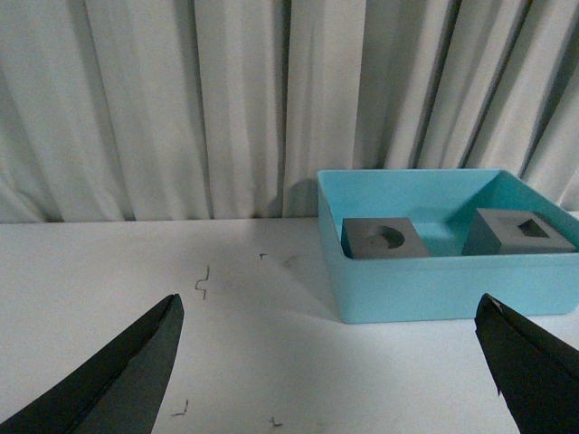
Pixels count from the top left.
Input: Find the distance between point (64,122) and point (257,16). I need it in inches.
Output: roughly 12.0 inches
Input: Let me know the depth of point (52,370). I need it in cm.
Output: roughly 37.6 centimetres
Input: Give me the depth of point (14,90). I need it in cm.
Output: roughly 47.7 centimetres
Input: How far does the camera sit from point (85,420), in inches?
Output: roughly 2.4 inches
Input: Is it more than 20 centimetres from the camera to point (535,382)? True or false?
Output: false
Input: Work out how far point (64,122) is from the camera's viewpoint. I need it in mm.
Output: roughly 505 millimetres
